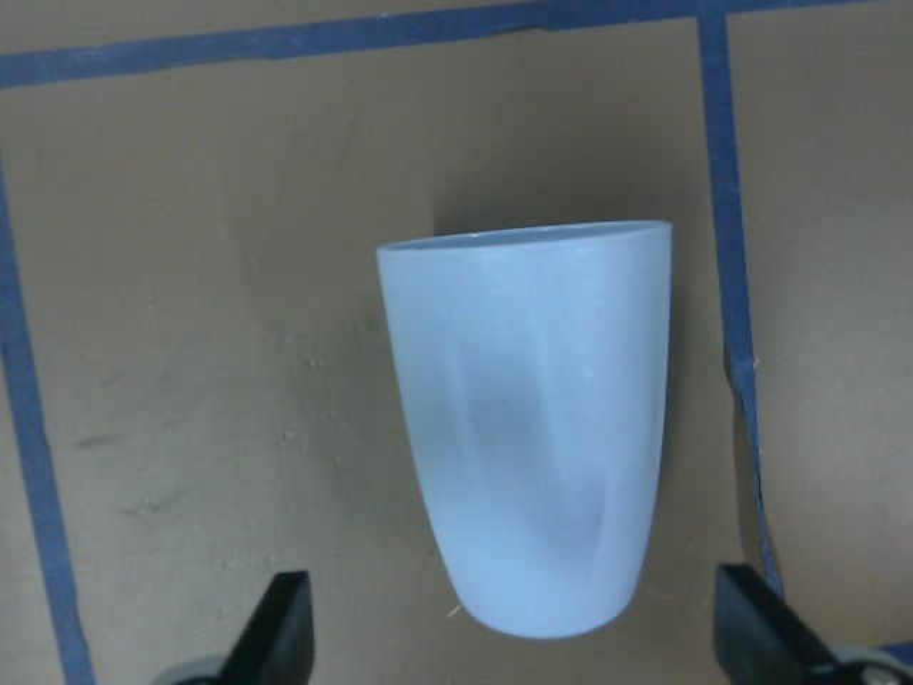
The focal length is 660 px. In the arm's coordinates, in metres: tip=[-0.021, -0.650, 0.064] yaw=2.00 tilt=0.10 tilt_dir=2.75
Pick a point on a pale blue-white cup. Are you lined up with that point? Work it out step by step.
Pale blue-white cup: at (534, 430)
Going straight down, the gripper lands at: (500, 559)
Gap right in the image ≈ 0.008 m
Gap up in the image ≈ 0.036 m
Image right, in the arm's axes = (cos(yaw), sin(yaw)) = (cos(2.00), sin(2.00)) = (-0.416, 0.909)
Image up, in the arm's axes = (-sin(yaw), cos(yaw)) = (-0.909, -0.416)
Move = gap right × image right + gap up × image up = 0.008 × (-0.416, 0.909) + 0.036 × (-0.909, -0.416) = (-0.036, -0.008) m
Goal = tip + move = (-0.021, -0.650) + (-0.036, -0.008) = (-0.057, -0.658) m
Distance to move = √((-0.036)² + (-0.008)²) = 0.037 m
Lined up (within 0.02 m)? 0.037 ≥ 0.02, so no
